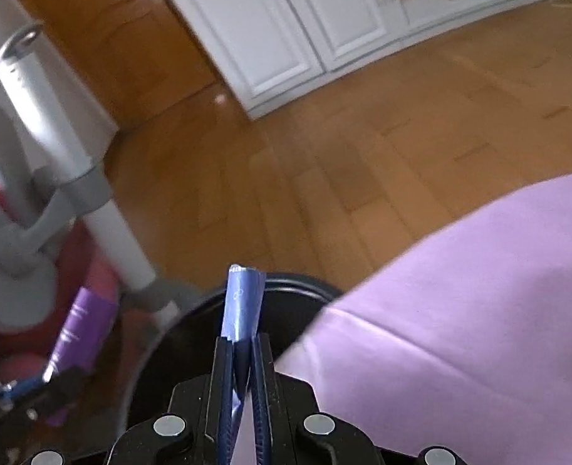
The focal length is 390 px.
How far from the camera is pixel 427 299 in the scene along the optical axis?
7.68 inches

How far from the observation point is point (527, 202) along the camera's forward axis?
20.6cm

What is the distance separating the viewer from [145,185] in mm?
1975

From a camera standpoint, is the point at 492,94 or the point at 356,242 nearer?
the point at 356,242

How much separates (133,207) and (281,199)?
0.914 meters

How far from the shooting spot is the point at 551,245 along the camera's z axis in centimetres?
18.1

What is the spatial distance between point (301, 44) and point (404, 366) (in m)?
1.803

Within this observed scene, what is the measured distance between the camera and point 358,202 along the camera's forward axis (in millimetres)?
1136

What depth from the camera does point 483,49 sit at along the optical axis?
4.866ft

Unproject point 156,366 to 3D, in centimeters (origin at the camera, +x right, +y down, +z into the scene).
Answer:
(-14.3, 15.0, 39.9)

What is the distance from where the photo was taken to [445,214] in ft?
3.141

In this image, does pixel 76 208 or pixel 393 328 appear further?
pixel 76 208

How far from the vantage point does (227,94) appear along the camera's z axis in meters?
2.441

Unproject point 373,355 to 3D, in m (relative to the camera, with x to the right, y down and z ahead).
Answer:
(0.045, 0.061, 0.186)

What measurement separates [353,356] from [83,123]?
2970 mm

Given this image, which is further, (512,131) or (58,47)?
(58,47)

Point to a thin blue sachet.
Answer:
(242, 305)

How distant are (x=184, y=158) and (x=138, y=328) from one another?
122.9 centimetres
